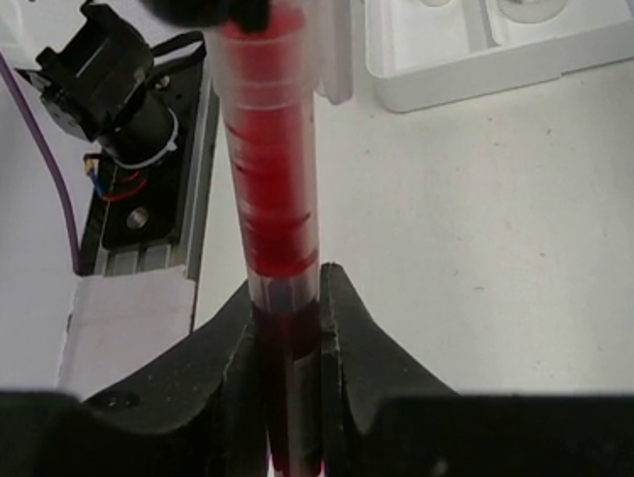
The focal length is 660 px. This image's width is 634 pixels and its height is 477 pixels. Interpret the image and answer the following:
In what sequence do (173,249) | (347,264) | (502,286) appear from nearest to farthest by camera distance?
(502,286) < (347,264) < (173,249)

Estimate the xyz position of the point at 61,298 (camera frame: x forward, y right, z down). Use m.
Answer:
(0.544, -0.207, 0.048)

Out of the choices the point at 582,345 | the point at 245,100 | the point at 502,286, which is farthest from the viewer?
the point at 502,286

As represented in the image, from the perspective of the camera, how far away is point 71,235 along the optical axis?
1.834ft

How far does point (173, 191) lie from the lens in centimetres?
54.6

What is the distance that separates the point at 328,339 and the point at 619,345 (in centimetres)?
31.9

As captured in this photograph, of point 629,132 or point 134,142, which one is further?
point 134,142

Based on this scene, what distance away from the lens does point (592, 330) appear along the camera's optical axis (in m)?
0.381

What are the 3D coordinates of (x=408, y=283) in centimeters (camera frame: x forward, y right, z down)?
(43.7, 6.0, 2.9)

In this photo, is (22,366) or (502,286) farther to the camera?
(22,366)

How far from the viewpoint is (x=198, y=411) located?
6.9 centimetres

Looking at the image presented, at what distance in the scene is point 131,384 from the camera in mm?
82

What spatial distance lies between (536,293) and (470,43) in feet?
0.714

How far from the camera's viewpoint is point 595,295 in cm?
38.9

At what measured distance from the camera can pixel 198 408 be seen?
0.233 feet

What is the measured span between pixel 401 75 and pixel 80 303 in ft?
1.011

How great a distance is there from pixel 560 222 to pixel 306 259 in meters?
0.364

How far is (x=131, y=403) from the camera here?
0.241 ft

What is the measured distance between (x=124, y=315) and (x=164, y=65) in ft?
0.849

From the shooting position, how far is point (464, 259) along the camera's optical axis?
0.431 meters

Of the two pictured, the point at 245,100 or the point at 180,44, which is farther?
the point at 180,44

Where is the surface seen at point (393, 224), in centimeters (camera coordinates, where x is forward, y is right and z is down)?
(46.3, 5.3, -1.0)

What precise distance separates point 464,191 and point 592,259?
0.097 m
